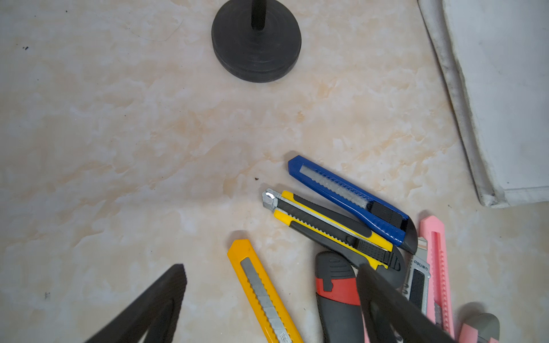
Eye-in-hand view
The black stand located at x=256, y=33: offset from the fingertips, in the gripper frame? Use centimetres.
Go 1.8cm left, 11.7cm up and 20.6cm forward.
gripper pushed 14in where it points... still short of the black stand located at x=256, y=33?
no
